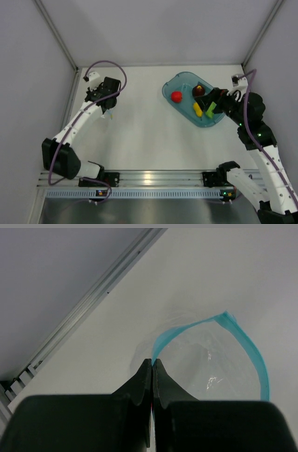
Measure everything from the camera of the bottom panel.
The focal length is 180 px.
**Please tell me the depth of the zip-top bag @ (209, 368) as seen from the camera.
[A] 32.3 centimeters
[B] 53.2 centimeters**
[A] 32.3 centimeters

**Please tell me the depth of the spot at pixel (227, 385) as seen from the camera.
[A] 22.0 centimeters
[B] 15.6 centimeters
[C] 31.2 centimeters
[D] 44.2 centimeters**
[C] 31.2 centimeters

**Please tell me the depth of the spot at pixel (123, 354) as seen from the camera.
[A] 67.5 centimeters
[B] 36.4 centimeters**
[B] 36.4 centimeters

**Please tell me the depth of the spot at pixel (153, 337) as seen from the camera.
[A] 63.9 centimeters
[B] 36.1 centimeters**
[B] 36.1 centimeters

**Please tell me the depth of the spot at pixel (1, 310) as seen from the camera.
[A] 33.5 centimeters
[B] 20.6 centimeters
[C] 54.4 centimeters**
[A] 33.5 centimeters

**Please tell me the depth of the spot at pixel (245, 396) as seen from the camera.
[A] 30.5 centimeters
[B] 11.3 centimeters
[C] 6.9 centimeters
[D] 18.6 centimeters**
[A] 30.5 centimeters

